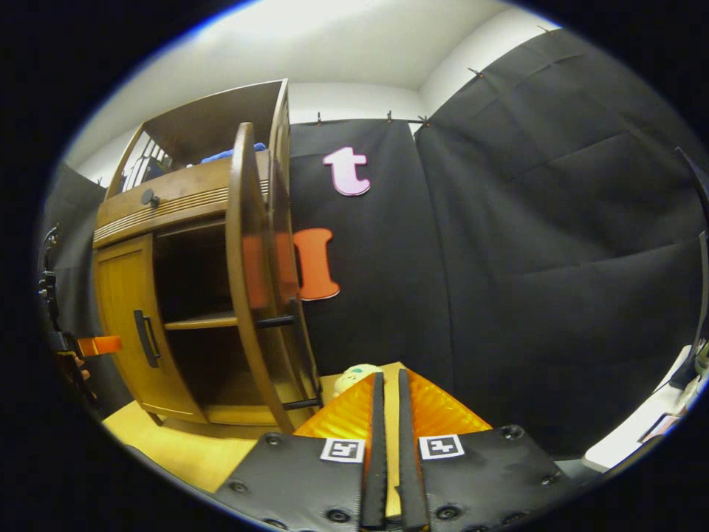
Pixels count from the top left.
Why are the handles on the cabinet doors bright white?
The handles on the cabinet doors are actually black, not white.
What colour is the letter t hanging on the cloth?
Pink
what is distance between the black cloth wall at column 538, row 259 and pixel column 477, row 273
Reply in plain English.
The distance from the black cloth wall at column 538, row 259 to pixel column 477, row 273 is 29.5 centimeters.
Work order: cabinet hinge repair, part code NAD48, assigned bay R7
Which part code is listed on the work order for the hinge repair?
NAD48
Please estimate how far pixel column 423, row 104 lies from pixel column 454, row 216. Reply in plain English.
The segment joining pixel column 423, row 104 and pixel column 454, row 216 has a length of 246.4 centimeters.
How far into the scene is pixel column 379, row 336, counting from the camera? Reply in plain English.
The camera's distance to pixel column 379, row 336 comes out to 104.2 centimeters.
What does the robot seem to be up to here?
It seems to be working with a small wooden cabinet, perhaps opening or closing its door.
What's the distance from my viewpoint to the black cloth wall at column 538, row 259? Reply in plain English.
The camera sees the black cloth wall at column 538, row 259 at a depth of 56.0 centimeters.
